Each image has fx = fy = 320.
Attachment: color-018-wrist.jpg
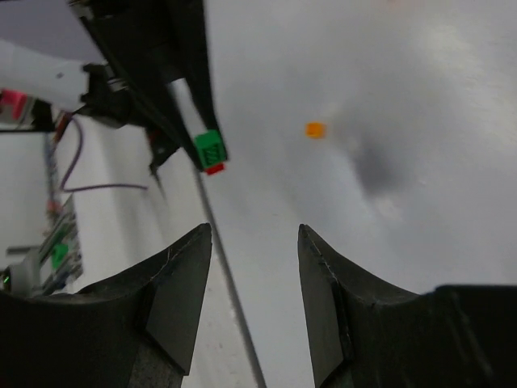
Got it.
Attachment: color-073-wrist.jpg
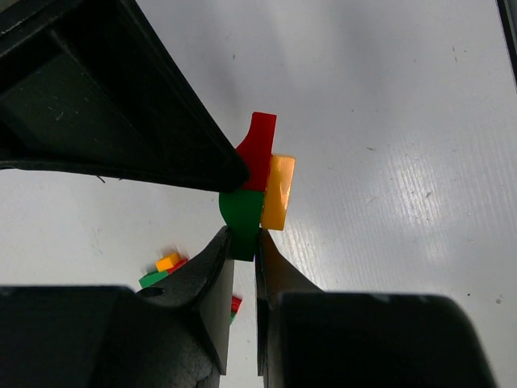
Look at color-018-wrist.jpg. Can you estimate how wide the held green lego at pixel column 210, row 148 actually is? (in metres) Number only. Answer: 0.018
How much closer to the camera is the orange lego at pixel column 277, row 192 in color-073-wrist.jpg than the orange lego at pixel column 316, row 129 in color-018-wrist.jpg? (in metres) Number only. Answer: 0.234
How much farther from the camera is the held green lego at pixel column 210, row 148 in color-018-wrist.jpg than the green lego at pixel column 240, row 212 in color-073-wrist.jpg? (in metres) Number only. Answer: 0.092
